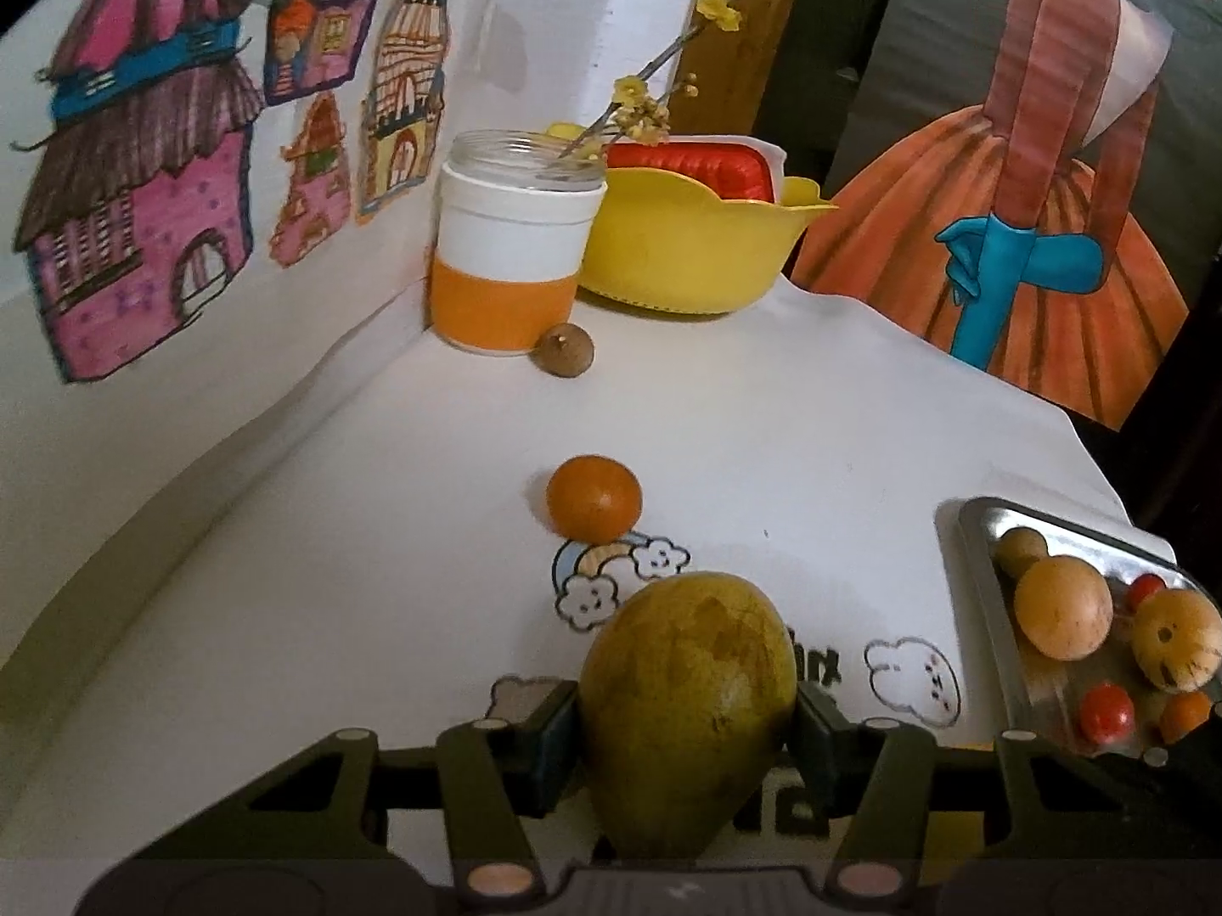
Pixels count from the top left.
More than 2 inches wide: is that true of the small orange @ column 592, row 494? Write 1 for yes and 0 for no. 0
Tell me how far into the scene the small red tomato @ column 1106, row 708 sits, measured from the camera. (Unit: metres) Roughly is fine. 0.20
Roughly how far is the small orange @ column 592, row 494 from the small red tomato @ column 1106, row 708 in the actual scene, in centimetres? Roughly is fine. 21
